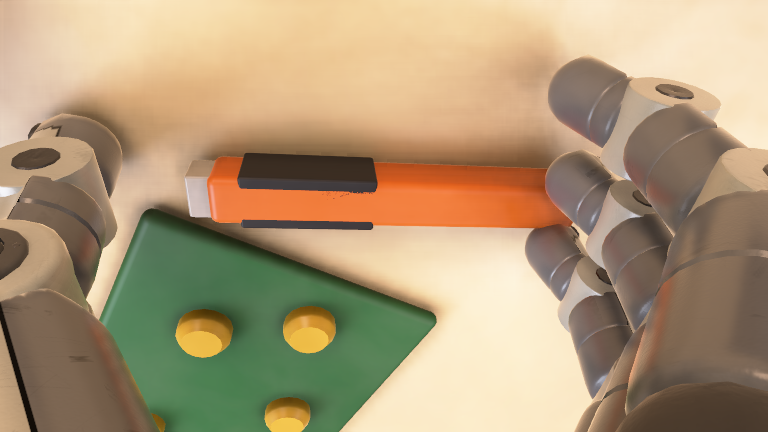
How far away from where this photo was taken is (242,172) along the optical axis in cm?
15.2

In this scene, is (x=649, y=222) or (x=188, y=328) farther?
(x=188, y=328)

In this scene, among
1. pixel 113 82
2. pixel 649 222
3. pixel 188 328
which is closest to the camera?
pixel 649 222

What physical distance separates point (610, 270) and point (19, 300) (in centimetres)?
13.3

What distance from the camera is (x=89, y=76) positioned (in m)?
0.144

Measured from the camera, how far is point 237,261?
0.592ft

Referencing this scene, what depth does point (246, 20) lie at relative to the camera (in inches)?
5.52

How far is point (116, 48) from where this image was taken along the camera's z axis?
141mm

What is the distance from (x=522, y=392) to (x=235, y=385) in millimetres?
154

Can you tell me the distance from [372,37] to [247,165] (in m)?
0.057

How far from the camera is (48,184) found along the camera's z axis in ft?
0.370

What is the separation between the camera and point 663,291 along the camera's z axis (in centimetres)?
7.1

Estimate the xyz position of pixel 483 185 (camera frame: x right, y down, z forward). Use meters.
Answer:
(0.034, -0.010, 0.163)

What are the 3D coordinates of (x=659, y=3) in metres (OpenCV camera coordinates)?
(0.087, -0.067, 0.150)

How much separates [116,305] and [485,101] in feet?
0.526

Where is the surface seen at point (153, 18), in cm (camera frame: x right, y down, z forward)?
(-6.7, -5.7, 13.7)

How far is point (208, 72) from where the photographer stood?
147mm

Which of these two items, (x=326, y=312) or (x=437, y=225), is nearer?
(x=437, y=225)

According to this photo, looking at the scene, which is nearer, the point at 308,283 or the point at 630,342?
the point at 630,342

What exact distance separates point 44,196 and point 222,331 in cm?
9.8

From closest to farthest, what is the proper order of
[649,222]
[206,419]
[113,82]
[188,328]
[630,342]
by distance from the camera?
[630,342]
[649,222]
[113,82]
[188,328]
[206,419]

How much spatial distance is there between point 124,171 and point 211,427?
0.143 m

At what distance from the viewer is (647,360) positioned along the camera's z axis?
2.32 inches
